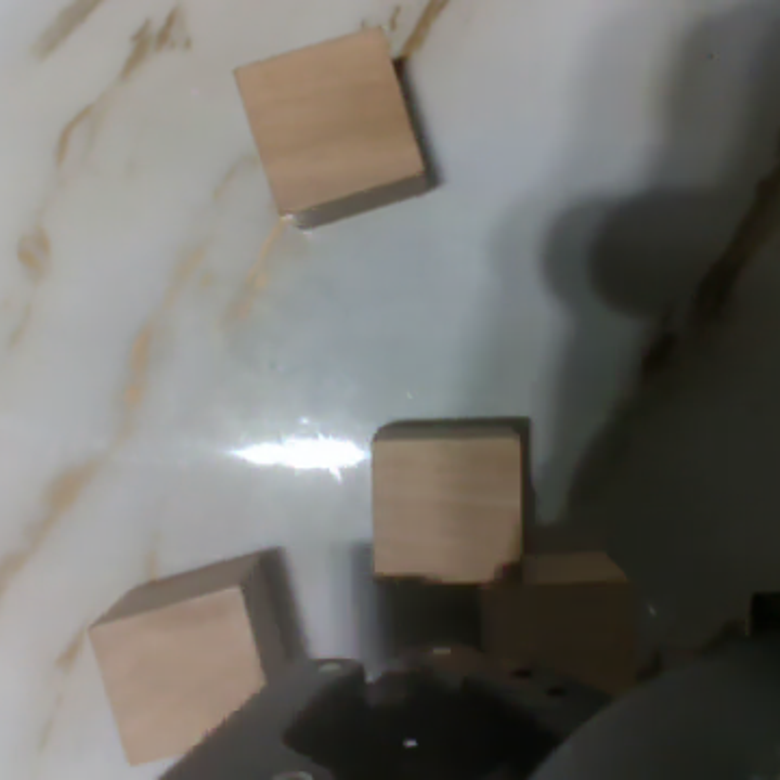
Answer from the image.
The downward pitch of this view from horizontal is 86°.
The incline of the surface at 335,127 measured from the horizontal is 2°.
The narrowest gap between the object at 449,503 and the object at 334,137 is 44 millimeters.
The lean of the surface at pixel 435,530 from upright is 86°.
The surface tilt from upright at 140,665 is 87°.
